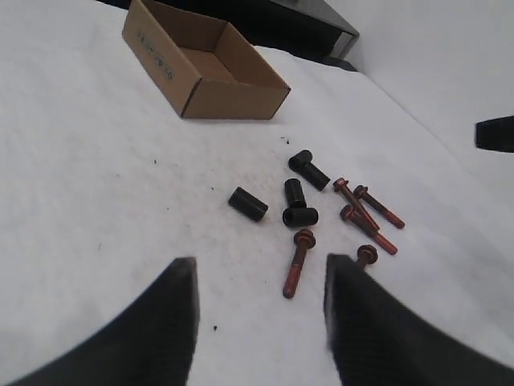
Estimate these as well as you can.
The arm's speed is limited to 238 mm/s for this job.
Okay, and how long is the sleeves located at column 247, row 203 in inches? Leave out the unit.
Answer:
1.3
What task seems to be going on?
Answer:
Picking up or sorting small parts
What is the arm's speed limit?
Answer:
238 mm/s
For my lab report, what is the width of the sleeves located at column 247, row 203 in inches? Leave out the unit.
Answer:
0.7
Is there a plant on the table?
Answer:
No, there isn't
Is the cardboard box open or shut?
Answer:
Open
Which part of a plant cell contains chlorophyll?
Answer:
The chloroplast
